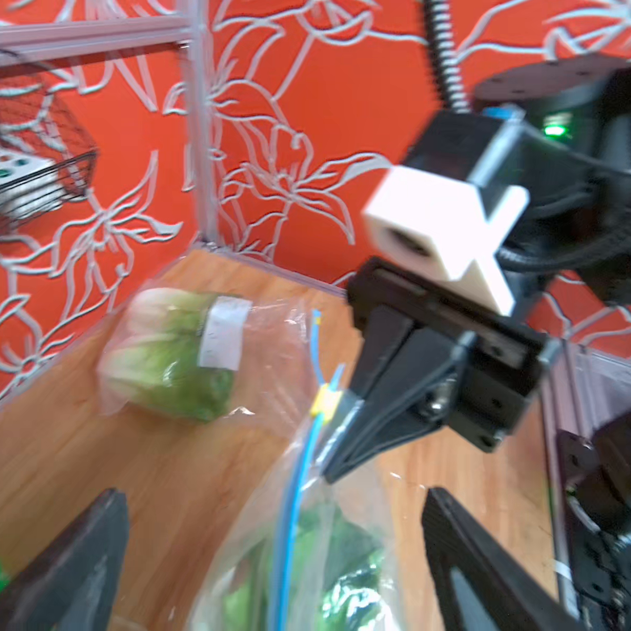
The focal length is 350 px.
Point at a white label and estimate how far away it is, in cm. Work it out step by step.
Pixel: (228, 312)
Opposite edges: (203, 329), (242, 337)
Apparent size = √((242 − 203)² + (337 − 329)²) = 40 px
Actual size ≈ 5.5 cm
Distance from the camera = focal length × actual size / apparent size = 350 × 5.5 / 40 = 48.1 cm
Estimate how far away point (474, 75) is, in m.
0.51
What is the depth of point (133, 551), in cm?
38.4
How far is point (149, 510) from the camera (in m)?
0.41
